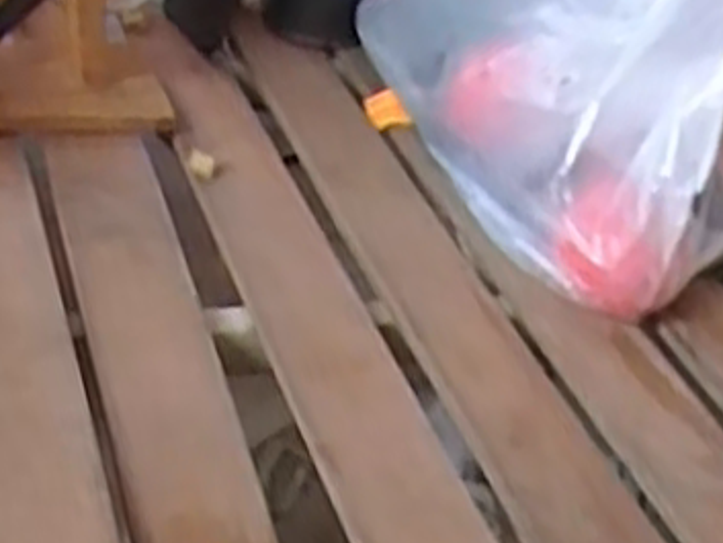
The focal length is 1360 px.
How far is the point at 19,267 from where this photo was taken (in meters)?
0.67

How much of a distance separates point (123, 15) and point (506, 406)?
0.46 meters

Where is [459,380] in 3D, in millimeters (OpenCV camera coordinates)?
(47, 52, 656)

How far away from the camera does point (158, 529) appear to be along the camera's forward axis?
557 mm

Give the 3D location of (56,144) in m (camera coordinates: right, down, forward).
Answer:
(-0.177, -0.074, 0.777)

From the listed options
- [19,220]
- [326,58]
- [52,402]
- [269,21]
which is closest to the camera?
[52,402]

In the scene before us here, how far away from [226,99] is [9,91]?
139mm

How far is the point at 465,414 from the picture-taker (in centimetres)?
65.4

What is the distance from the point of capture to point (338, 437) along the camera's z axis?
25.28 inches

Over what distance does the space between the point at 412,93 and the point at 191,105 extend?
5.55 inches

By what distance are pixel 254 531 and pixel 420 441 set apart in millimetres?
102

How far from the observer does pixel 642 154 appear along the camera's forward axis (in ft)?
2.35

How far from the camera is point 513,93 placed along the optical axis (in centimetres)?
77.0

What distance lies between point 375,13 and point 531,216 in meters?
0.26

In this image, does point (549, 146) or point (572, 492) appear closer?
point (572, 492)

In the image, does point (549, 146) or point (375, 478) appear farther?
point (549, 146)

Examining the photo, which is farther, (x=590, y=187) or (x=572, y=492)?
(x=590, y=187)

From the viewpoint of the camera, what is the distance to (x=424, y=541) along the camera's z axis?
578mm

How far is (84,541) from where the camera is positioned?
1.724 feet

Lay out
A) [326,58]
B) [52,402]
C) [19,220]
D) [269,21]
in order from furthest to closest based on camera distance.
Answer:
[269,21]
[326,58]
[19,220]
[52,402]

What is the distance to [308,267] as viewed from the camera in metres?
0.68

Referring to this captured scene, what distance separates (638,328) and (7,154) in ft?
1.18

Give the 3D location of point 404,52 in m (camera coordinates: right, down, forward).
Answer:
(0.029, -0.149, 0.920)
